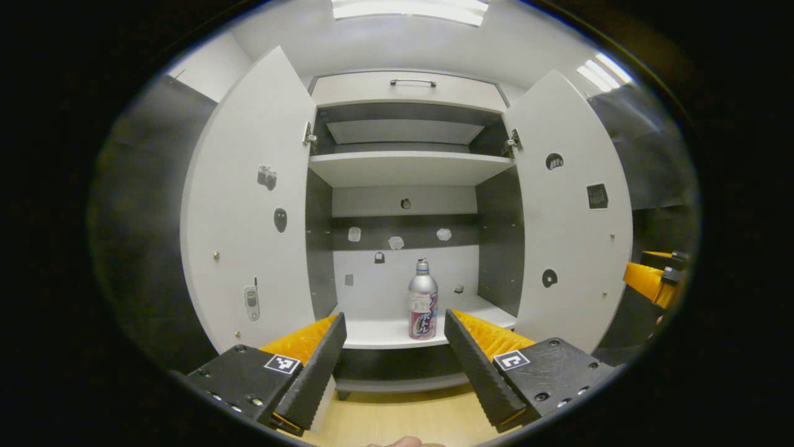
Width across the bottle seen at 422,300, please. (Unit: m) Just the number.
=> 0.059
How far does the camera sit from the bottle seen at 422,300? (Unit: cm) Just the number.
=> 35.2
